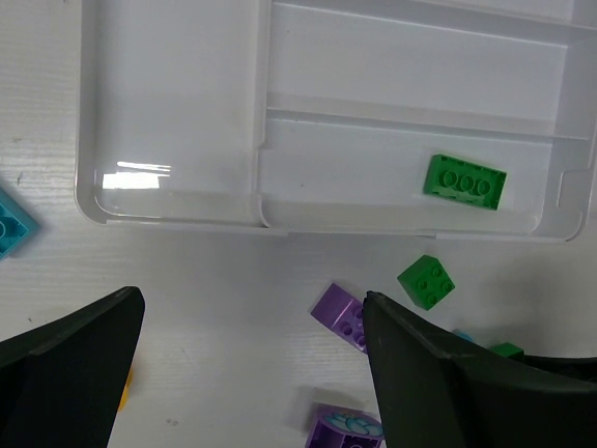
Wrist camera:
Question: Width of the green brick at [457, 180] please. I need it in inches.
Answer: about 1.2 inches

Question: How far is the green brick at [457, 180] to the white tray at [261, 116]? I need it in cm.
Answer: about 16.2 centimeters

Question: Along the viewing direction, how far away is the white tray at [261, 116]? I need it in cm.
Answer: about 29.2 centimeters

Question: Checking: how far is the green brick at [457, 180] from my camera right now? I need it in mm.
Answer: about 319 millimeters

